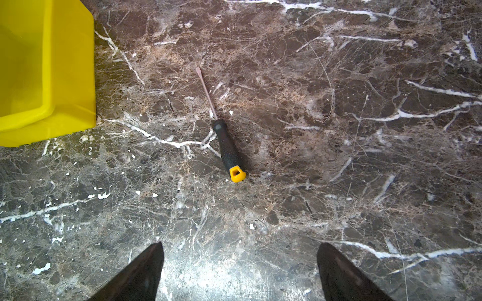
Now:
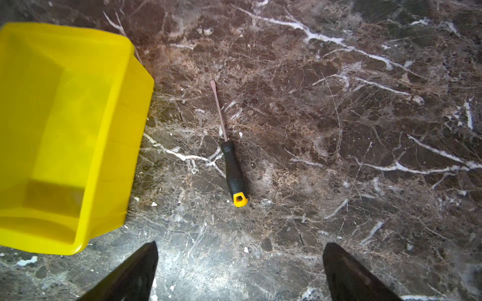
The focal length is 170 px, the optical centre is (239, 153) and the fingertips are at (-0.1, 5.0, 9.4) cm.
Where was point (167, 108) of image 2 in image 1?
[157, 101]
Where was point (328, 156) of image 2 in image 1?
[324, 117]
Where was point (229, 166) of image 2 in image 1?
[222, 143]
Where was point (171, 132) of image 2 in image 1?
[164, 123]
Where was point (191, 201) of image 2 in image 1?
[191, 186]
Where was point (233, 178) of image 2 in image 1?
[227, 152]
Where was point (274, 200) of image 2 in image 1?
[274, 171]
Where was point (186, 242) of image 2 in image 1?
[189, 228]
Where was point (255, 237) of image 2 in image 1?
[259, 212]
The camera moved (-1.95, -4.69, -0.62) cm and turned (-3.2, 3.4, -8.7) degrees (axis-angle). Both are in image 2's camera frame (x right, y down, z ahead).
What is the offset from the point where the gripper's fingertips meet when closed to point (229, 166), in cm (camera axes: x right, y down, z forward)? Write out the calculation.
Same point in image 1: (222, 143)
Lens distortion: small
Corrected for the turn = (222, 143) rotated by (3.2, -3.4, 8.7) degrees = (214, 130)
Parallax in y = 130 - 166 = -36 px
Pixels from centre = 130 - 153 = -23 px
Depth = (focal length × move down - pixels from centre × move ahead) / parallax = (170 × (-4.69) - (-23) × (-0.62)) / (-36) = (-797.3 - 14.26) / (-36) = -811.56 / (-36) = 22.5 cm
Right of the camera = (x - centre x) × depth / focal length = (229 - 239) × 22.5 / 170 = -1.3 cm
Down from the camera = (y - centre y) × depth / focal length = (166 - 153) × 22.5 / 170 = 1.7 cm
Offset = (right, down, depth) - fingertips = (-1.3, 1.7, 22.5) - (-0.1, 5.0, 9.4) = (-1.2, -3.3, 13.1) cm
Between the fingers? no
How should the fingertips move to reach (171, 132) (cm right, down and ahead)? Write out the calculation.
Same point in image 1: (164, 123)
Lens distortion: small
Corrected for the turn = (164, 123) rotated by (3.2, -3.4, 8.7) degrees = (157, 100)
Parallax in y = 100 - 132 = -32 px
Pixels from centre = 100 - 153 = -53 px
Depth = (focal length × move down - pixels from centre × move ahead) / parallax = (170 × (-4.69) - (-53) × (-0.62)) / (-32) = (-797.3 - 32.86) / (-32) = -830.16 / (-32) = 25.9 cm
Right of the camera ≈ -10.3 cm
Down from the camera ≈ -3.0 cm
Offset = (right, down, depth) - fingertips = (-10.3, -3.0, 25.9) - (-0.1, 5.0, 9.4) = (-10.2, -8.0, 16.5) cm
Between the fingers? no
